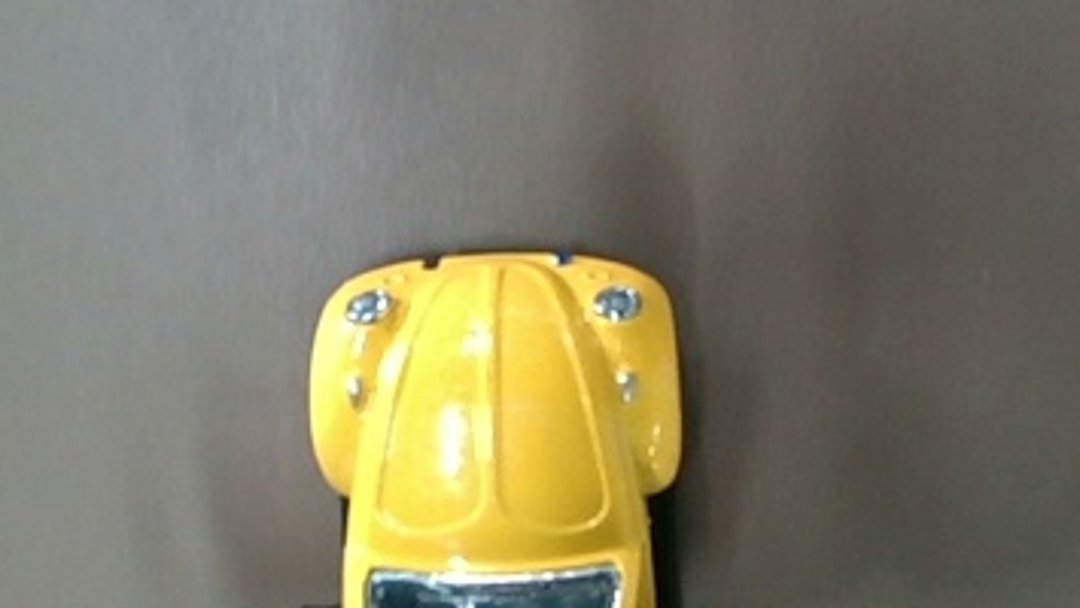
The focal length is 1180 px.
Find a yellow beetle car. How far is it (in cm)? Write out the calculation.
Location: (494, 393)
Opposite edges: (342, 597), (652, 597)
Apparent span = 652 - 342 = 310 px
Real span: about 3.7 cm
Distance = focal length * real span / apparent span = 1180 * 3.7 / 310 = 14.1 cm
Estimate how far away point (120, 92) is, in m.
0.16
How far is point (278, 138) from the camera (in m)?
0.16
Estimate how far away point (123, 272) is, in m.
0.16
